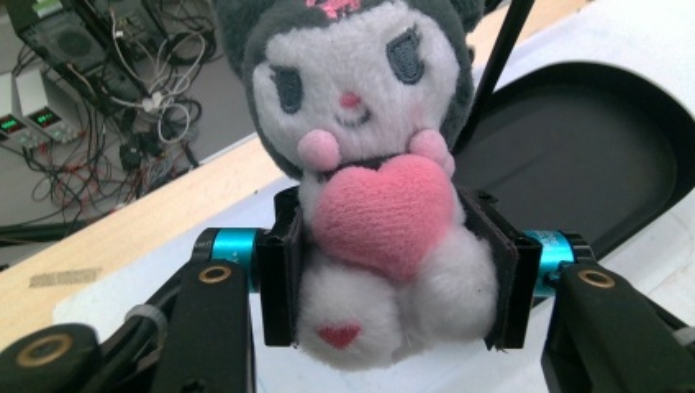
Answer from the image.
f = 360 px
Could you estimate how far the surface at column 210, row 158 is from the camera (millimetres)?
1146 mm
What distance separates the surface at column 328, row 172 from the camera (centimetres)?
7.0 cm
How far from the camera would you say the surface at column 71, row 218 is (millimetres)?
1102 mm
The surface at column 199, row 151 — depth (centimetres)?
116.5 cm
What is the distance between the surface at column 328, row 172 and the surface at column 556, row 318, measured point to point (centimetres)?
5.5 cm
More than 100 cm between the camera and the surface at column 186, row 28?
yes
